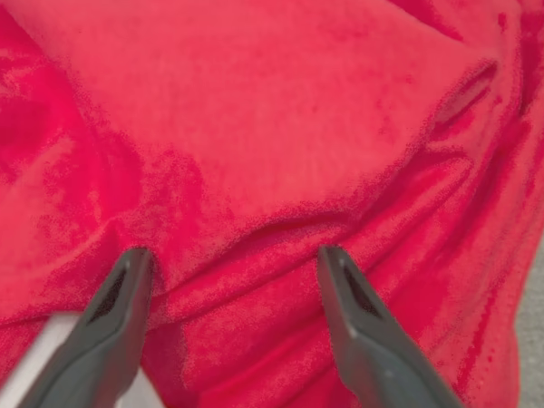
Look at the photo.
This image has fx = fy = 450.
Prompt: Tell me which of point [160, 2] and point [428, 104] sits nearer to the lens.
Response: point [428, 104]

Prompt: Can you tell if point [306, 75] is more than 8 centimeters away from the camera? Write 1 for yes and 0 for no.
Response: 1

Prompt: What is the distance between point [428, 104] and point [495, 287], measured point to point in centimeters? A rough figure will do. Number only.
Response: 5

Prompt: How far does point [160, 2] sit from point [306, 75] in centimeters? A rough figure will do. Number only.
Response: 5

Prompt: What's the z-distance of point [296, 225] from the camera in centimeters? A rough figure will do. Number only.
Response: 9

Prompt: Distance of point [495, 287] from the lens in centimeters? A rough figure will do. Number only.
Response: 11

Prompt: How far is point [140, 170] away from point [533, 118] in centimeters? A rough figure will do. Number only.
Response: 9

